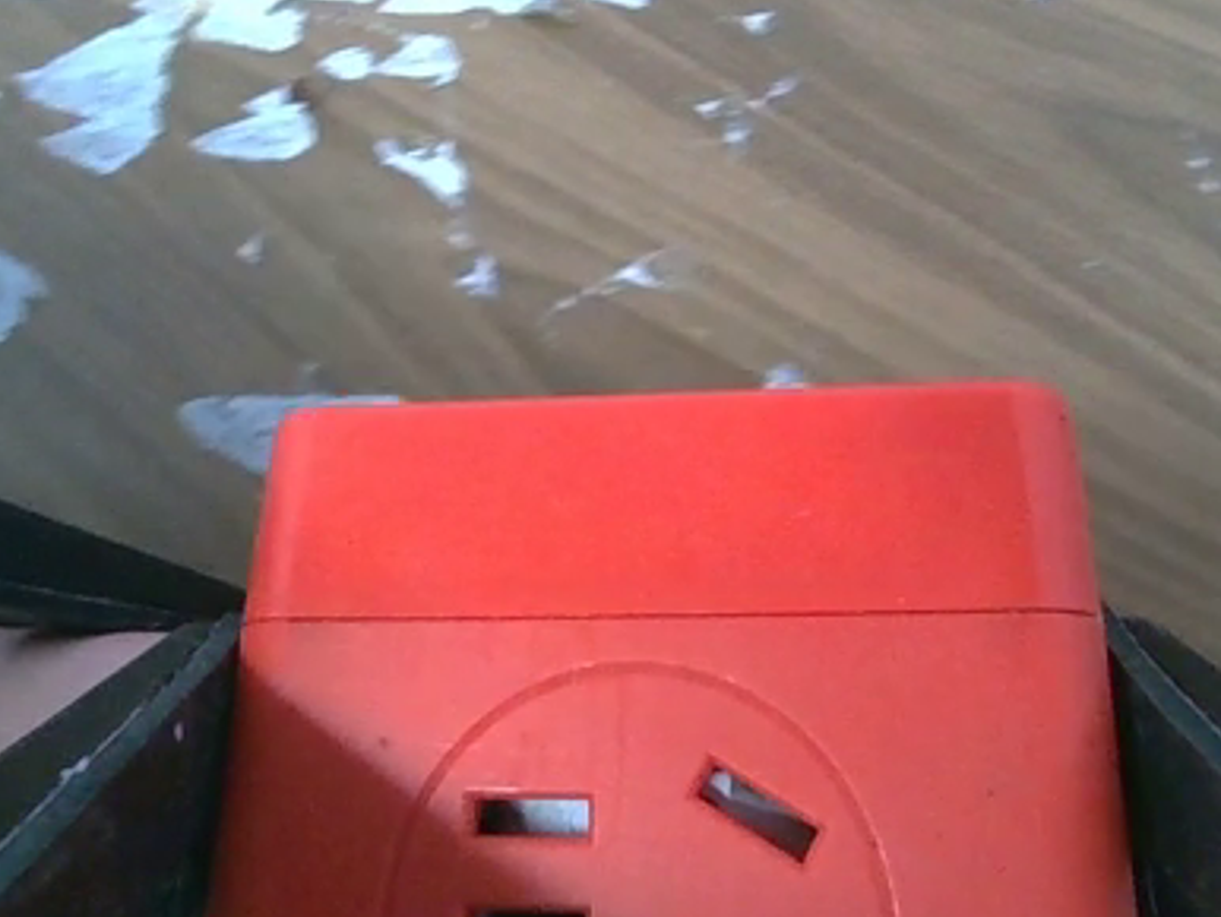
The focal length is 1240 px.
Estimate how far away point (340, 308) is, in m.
0.168
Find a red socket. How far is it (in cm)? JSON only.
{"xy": [669, 716], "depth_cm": 7.8}
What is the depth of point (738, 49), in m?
0.179
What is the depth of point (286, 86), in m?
0.188
